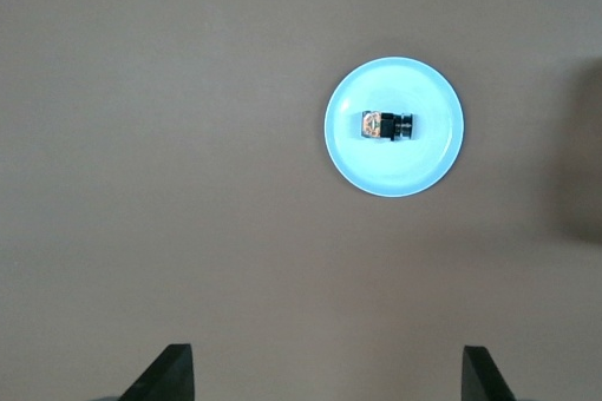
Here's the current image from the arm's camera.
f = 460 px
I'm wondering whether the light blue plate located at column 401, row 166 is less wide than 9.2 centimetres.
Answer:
nope
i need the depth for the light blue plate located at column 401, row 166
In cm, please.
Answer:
63.2 centimetres or so.
